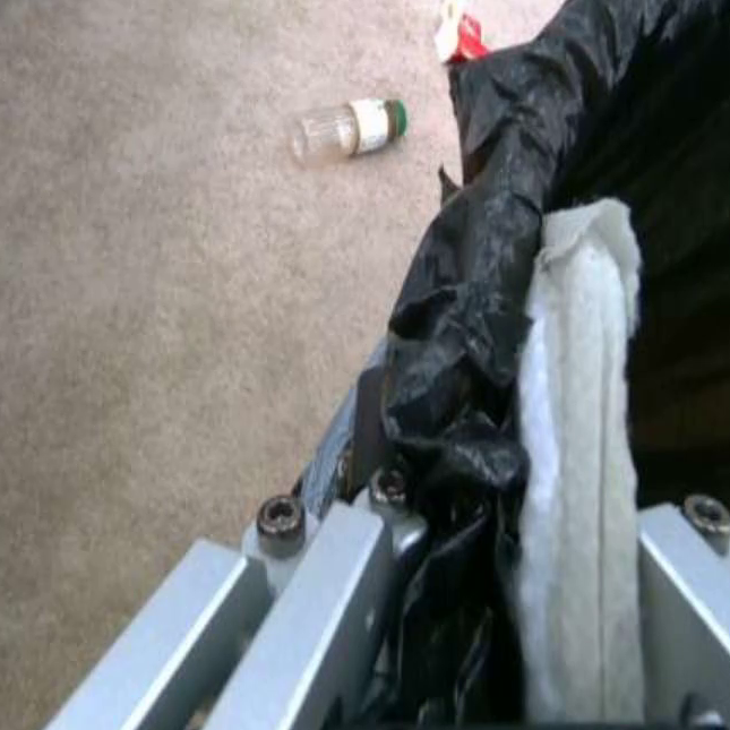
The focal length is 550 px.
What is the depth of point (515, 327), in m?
0.107
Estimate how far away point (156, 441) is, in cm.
49.6
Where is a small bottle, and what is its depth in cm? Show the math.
Location: (349, 129)
Endpoints: (291, 141), (408, 120)
Span in the image = √((408 − 291)² + (141 − 120)²) = 119 px
True span ≈ 16.5 cm
Distance from the camera = focal length × true span ÷ span in the image = 550 × 16.5 ÷ 119 = 76.3 cm
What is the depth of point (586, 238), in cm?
11.2
